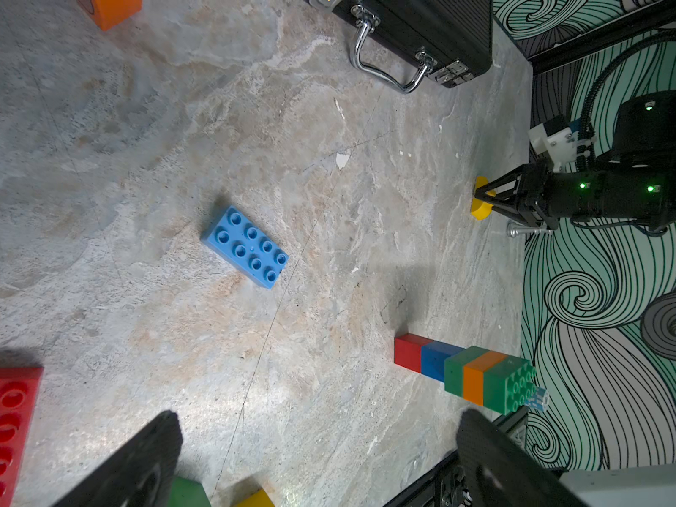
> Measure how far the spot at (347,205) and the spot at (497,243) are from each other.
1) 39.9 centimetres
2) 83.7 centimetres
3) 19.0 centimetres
1
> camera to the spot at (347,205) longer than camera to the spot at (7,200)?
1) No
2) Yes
2
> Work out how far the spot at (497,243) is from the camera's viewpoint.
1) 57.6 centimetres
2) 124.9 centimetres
1
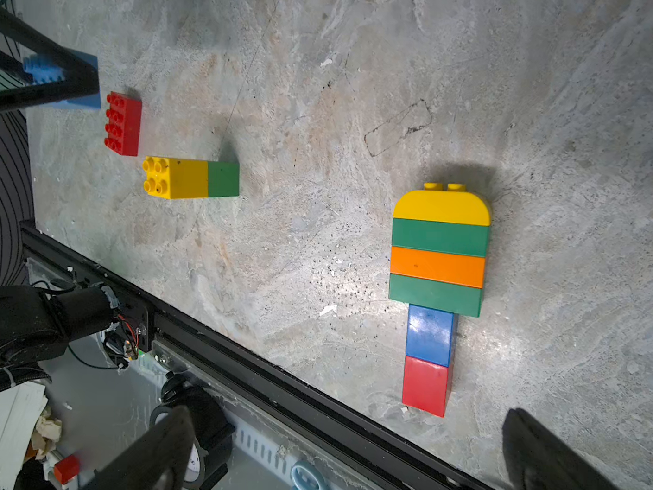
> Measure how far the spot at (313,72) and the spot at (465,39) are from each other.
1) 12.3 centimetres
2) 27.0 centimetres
1
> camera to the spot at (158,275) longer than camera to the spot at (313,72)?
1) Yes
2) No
1
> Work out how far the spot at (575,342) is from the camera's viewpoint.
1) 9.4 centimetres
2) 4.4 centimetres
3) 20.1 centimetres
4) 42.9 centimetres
3
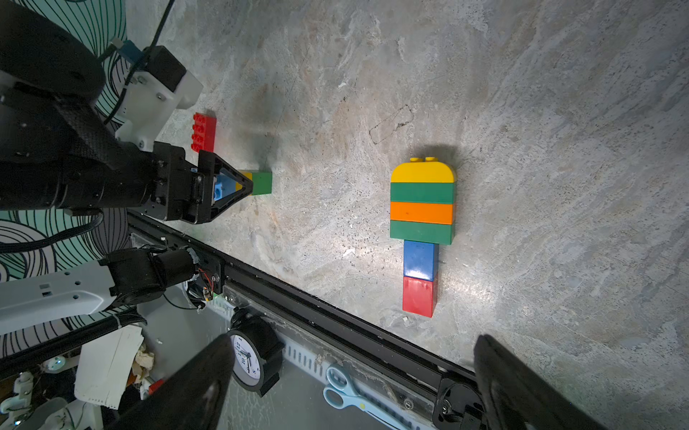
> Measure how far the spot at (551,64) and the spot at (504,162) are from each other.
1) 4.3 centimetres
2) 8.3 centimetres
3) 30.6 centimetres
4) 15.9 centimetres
2
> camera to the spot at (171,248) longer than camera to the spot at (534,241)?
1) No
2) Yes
2
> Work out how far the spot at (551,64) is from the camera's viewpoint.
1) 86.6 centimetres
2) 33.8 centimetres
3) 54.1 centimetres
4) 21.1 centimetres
4
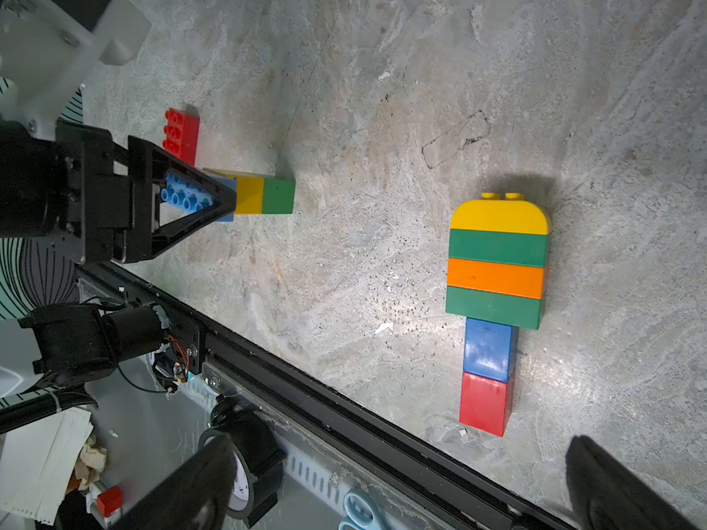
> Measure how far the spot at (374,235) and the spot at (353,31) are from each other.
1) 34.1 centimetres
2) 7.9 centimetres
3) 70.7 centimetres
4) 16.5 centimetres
4
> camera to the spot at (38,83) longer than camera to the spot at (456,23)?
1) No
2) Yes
1
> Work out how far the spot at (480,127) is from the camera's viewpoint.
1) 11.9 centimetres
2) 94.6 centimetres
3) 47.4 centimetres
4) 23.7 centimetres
4
